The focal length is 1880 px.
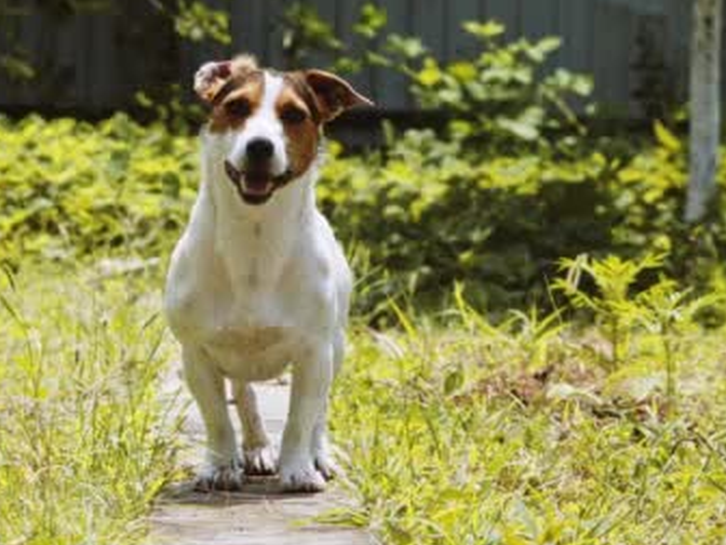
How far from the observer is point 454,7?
11.1 metres

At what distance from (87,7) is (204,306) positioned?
6.42 m

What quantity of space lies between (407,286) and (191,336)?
3.21 metres

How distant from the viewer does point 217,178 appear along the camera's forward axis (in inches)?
157

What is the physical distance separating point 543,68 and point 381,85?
3.14 ft

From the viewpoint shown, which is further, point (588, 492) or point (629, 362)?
point (629, 362)

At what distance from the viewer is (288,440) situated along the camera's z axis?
400 cm

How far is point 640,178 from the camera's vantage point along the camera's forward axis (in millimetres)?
8075

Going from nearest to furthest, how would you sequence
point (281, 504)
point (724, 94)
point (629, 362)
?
point (281, 504)
point (629, 362)
point (724, 94)

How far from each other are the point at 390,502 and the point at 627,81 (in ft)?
26.1

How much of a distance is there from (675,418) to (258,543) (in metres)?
1.29

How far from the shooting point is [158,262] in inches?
283

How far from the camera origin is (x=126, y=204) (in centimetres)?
777

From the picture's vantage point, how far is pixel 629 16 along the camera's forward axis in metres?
11.3

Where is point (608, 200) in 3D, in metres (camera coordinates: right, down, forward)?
(1.01, -0.30, 7.83)

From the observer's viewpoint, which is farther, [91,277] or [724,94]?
[724,94]

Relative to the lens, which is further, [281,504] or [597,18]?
[597,18]

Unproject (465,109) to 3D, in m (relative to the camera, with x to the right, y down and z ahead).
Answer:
(0.50, -0.79, 9.19)

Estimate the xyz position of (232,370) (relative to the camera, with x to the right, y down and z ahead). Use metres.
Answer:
(-0.28, 0.21, 4.08)

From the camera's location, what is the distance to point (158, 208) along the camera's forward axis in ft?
25.1

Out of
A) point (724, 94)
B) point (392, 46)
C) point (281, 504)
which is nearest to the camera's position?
point (281, 504)

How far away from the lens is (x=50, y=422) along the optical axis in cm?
404

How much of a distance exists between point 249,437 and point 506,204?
3.54 meters
